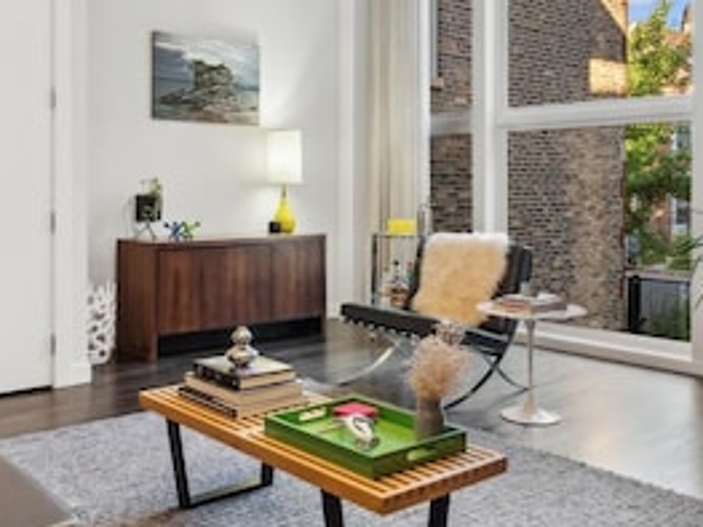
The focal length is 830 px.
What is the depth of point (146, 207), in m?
5.42
